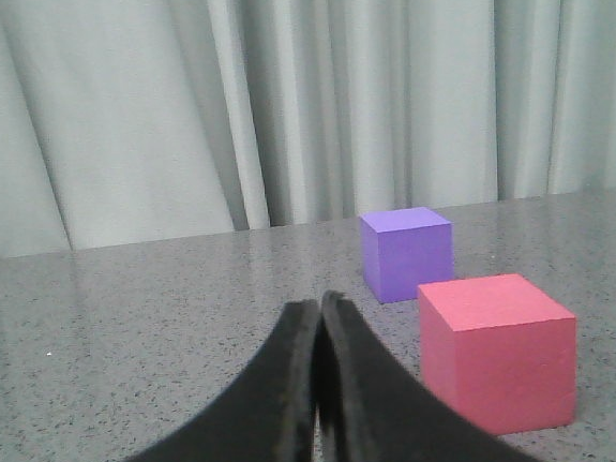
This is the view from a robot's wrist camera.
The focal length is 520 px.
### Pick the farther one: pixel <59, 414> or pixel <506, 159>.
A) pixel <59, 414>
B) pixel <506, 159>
B) pixel <506, 159>

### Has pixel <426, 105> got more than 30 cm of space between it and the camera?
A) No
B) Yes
B) Yes

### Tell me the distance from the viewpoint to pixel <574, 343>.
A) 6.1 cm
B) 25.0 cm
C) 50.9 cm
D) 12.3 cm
B) 25.0 cm

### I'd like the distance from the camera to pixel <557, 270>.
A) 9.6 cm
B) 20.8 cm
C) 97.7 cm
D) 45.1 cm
D) 45.1 cm

